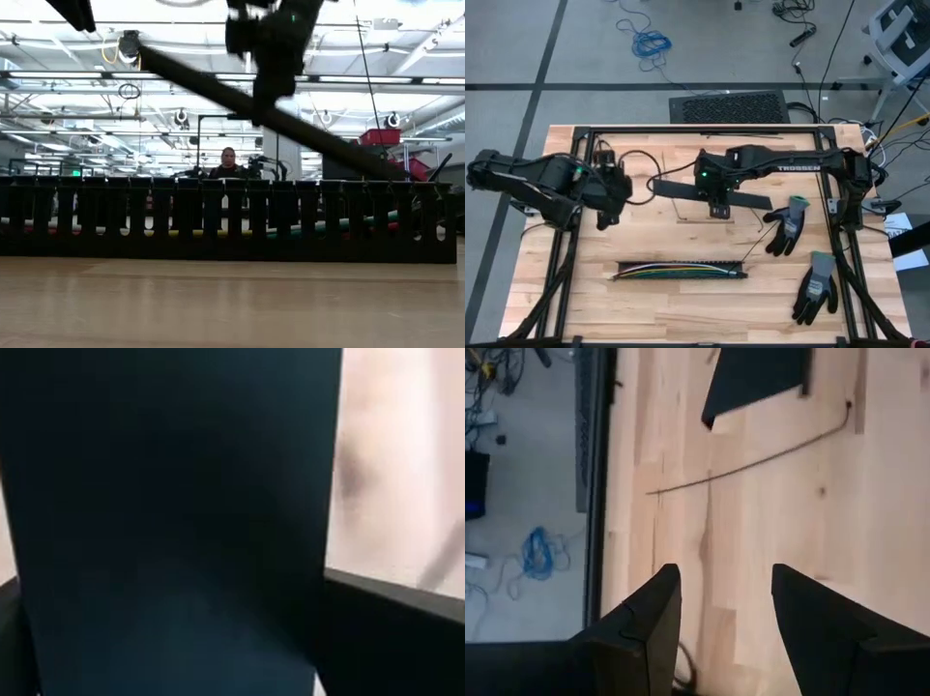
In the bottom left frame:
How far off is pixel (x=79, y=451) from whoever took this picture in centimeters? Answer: 7.2
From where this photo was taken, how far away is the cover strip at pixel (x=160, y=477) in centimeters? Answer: 7.7
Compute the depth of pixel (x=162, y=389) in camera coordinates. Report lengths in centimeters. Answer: 7.2
